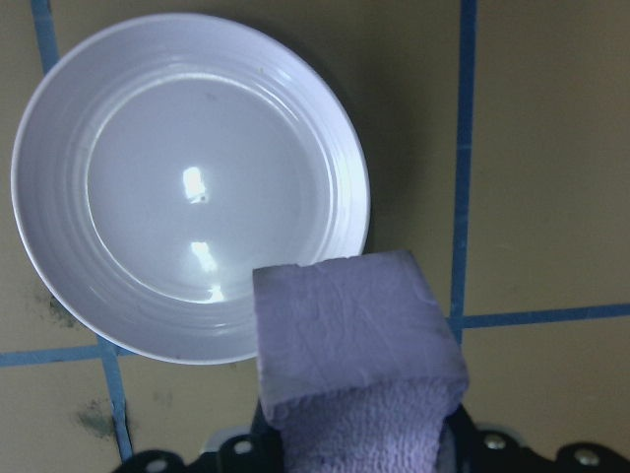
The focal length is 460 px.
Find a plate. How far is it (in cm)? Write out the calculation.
Position in the image: (187, 158)
Endpoints: (61, 301), (305, 63)
Span in the image = sqrt((305 - 61)**2 + (301 - 63)**2) = 341 px
True span ~ 19.4 cm
Depth = focal length * true span / span in the image = 460 * 19.4 / 341 = 26.2 cm
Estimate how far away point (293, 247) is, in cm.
29.2
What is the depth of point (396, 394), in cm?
12.3
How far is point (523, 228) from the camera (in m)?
0.305
